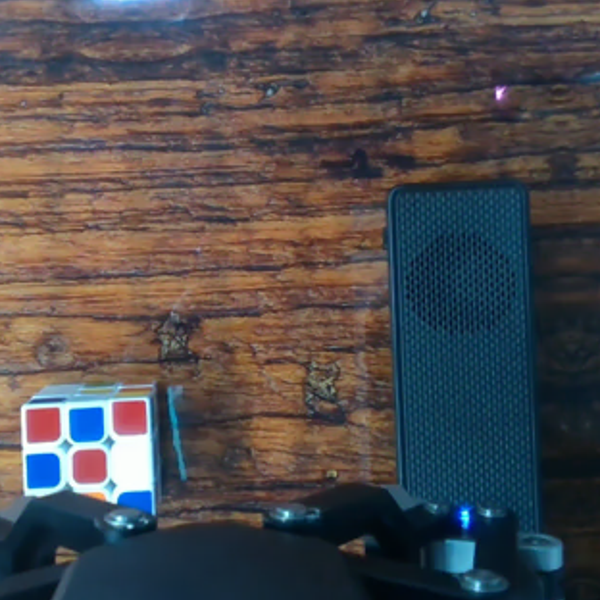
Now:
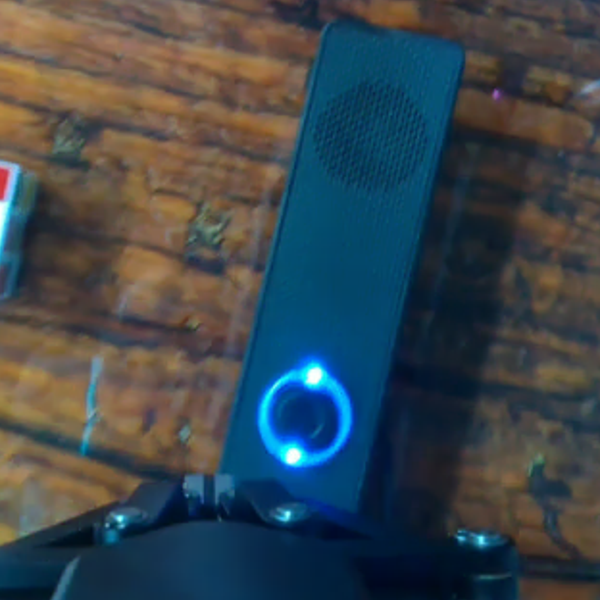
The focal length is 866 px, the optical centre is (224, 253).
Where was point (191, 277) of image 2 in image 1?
[318, 432]
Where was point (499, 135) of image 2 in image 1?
[566, 225]
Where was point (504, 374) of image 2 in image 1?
out of view
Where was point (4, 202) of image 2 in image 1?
[147, 430]
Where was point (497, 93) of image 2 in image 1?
[553, 187]
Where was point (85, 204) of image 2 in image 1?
[205, 392]
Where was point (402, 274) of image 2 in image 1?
[525, 403]
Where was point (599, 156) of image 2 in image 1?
out of view
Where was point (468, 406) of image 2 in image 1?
out of view
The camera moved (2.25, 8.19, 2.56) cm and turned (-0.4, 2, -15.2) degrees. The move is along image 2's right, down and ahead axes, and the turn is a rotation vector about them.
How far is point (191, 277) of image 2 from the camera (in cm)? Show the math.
In image 1: (318, 432)
Lens distortion: small
With the camera's turn undone = (318, 432) rotated by (0.4, -2, 15.2) degrees = (239, 440)
Parallax in y = 440 - 277 = 163 px
Pixels from centre = 440 - 253 = 187 px
Depth = (focal length × move down - pixels from centre × move ahead) / parallax = (866 × 8.19 - 187 × 2.56) / 163 = (7092.54 - 478.72) / 163 = 6613.82 / 163 = 40.6 cm
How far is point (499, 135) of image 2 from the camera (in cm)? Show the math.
In image 1: (566, 225)
Lens distortion: small
With the camera's turn undone = (566, 225) rotated by (0.4, -2, 15.2) degrees = (528, 305)
Parallax in y = 305 - 135 = 170 px
Pixels from centre = 305 - 253 = 52 px
Depth = (focal length × move down - pixels from centre × move ahead) / parallax = (866 × 8.19 - 52 × 2.56) / 170 = (7092.54 - 133.12) / 170 = 6959.42 / 170 = 40.9 cm
